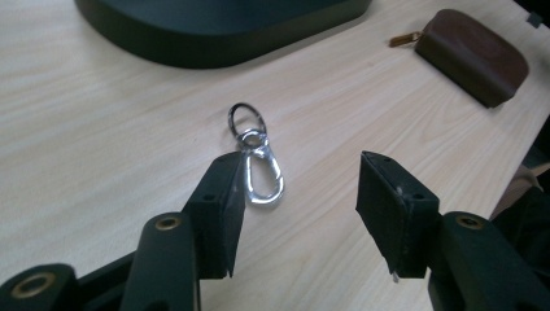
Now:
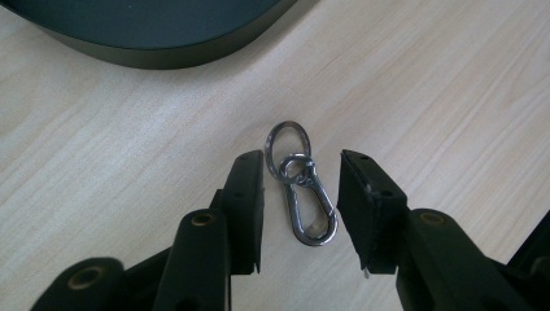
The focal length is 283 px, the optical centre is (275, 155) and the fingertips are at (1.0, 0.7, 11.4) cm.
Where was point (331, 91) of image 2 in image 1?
[285, 104]
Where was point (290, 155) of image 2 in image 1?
[249, 132]
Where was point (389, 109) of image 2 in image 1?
[330, 125]
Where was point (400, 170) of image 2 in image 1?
[341, 169]
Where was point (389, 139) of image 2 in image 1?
[331, 145]
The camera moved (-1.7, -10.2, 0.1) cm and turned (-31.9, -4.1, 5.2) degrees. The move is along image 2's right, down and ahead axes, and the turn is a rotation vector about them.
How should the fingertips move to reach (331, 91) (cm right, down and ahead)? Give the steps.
Match in image 1: (285, 104)
Lens distortion: small
With the camera's turn undone = (285, 104) rotated by (31.9, 4.1, -5.2) degrees = (297, -104)
Shift in y = -104 - 91 = -195 px
Pixels from centre = -104 - 155 = -259 px
Depth = (focal length · move down - pixels from centre · move ahead) / shift = (283 · (-10.2) - (-259) · 0.1) / (-195) = (-2886.6 - (-25.9)) / (-195) = -2860.7 / (-195) = 14.7 cm
Right of the camera = (x - centre x) · depth / focal length = (331 - 275) · 14.7 / 283 = 2.9 cm
Down from the camera = (y - centre y) · depth / focal length = (91 - 155) · 14.7 / 283 = -3.3 cm
Offset = (right, down, depth) - fingertips = (2.9, -3.3, 14.7) - (1.0, 0.7, 11.4) = (1.9, -4.0, 3.3) cm
Is that point where the fingertips would close? no
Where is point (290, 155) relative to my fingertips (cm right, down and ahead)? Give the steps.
Match in image 1: (249, 132)
Lens distortion: small
With the camera's turn undone = (249, 132) rotated by (31.9, 4.1, -5.2) degrees = (255, -52)
Shift in y = -52 - 155 = -207 px
Pixels from centre = -52 - 155 = -207 px
Depth = (focal length · move down - pixels from centre · move ahead) / shift = (283 · (-10.2) - (-207) · 0.1) / (-207) = (-2886.6 - (-20.7)) / (-207) = -2865.9 / (-207) = 13.8 cm
Right of the camera = (x - centre x) · depth / focal length = (290 - 275) · 13.8 / 283 = 0.7 cm
Down from the camera = (y - centre y) · depth / focal length = (155 - 155) · 13.8 / 283 = 0.0 cm
Offset = (right, down, depth) - fingertips = (0.7, 0.0, 13.8) - (1.0, 0.7, 11.4) = (-0.3, -0.7, 2.4) cm
Is that point where the fingertips would close? no
